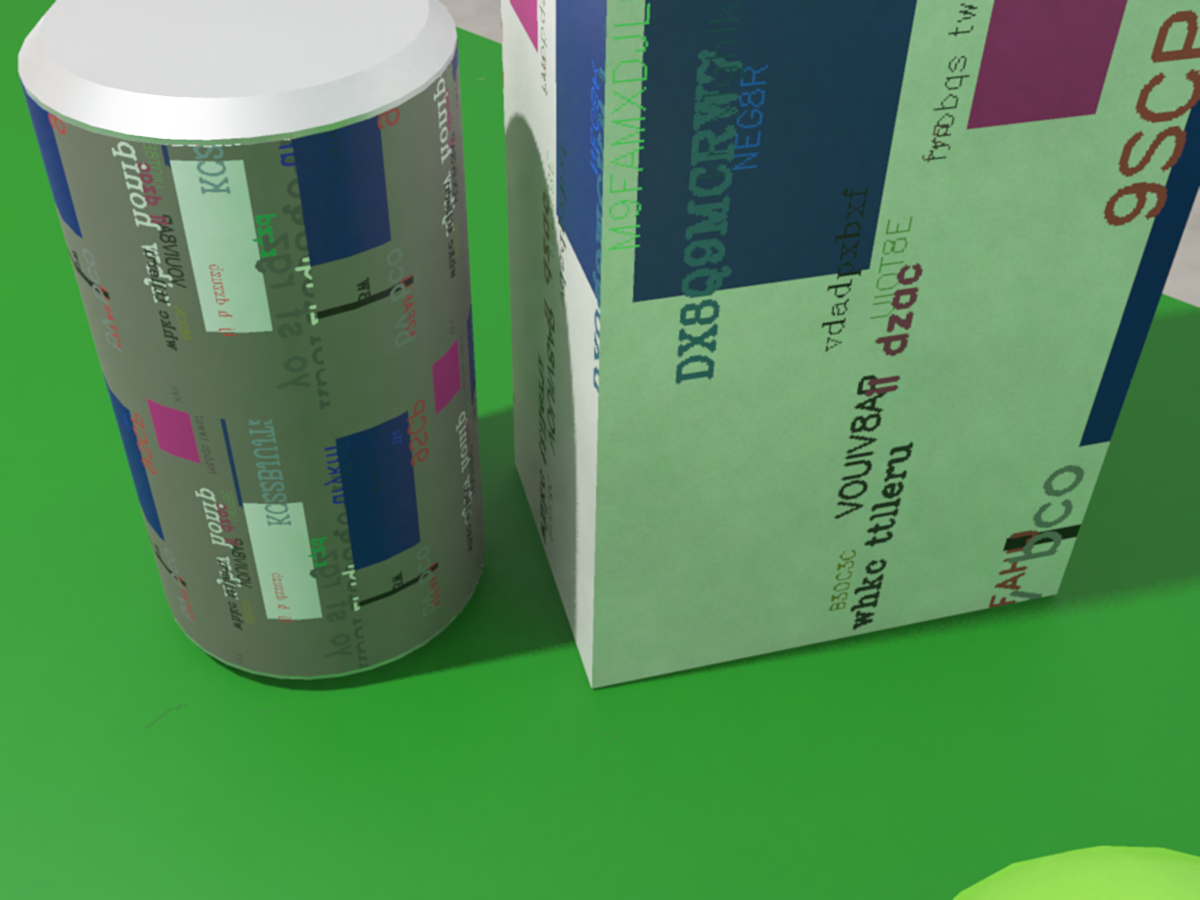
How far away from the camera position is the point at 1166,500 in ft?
1.003

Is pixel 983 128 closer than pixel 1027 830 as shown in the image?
Yes

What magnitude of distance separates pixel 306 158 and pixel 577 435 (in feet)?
0.233

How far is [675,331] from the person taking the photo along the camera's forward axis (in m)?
0.209

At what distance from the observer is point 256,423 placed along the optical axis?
21.5cm

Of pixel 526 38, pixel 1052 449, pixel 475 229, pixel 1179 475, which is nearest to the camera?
pixel 526 38

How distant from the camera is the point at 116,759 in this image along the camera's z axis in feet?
0.809

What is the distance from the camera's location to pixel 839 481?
0.241m

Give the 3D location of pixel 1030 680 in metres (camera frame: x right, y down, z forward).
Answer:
(0.085, 0.046, 0.265)

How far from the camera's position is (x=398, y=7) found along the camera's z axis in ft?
0.679

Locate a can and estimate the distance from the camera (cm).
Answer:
(277,308), 20.1 cm

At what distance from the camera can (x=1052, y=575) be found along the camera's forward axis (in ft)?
0.909

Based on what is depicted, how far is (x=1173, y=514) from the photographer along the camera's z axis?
30.2 cm

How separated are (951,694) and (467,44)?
0.318 metres

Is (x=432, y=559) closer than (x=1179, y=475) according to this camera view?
Yes

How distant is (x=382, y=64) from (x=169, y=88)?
3.0 centimetres

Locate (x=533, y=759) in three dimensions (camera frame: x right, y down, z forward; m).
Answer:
(-0.012, 0.057, 0.248)

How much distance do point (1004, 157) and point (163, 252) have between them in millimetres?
127
